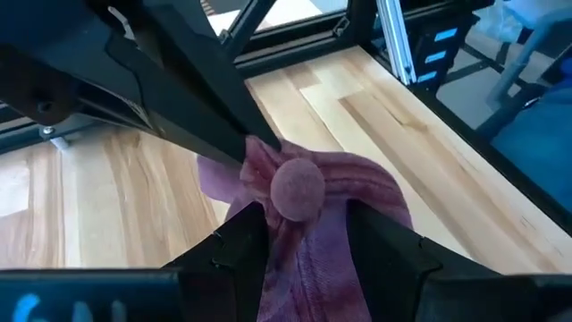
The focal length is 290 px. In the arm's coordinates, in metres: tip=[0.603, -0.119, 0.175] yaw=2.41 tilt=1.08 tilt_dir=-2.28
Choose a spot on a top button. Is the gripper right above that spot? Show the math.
Top button: pixel (297, 182)
Where the gripper would land: (315, 214)
Gap right in the picture: about -0.007 m
Gap up in the picture: about -0.003 m
Picture right, in the arm's axes = (cos(yaw), sin(yaw)) = (cos(2.41), sin(2.41)) = (-0.744, 0.668)
Picture up, in the arm's axes = (-sin(yaw), cos(yaw)) = (-0.668, -0.744)
Move = gap right * picture right + gap up * picture up = -0.007 * (-0.744, 0.668) + (-0.003) * (-0.668, -0.744) = (0.007, -0.002) m
New position = tip + move = (0.603, -0.119) + (0.007, -0.002) = (0.610, -0.121) m
Distance to move = sqrt(0.007^2 + (-0.002)^2) = 0.007 m
Lined up (within 0.02 m)? 0.007 < 0.02, so yes
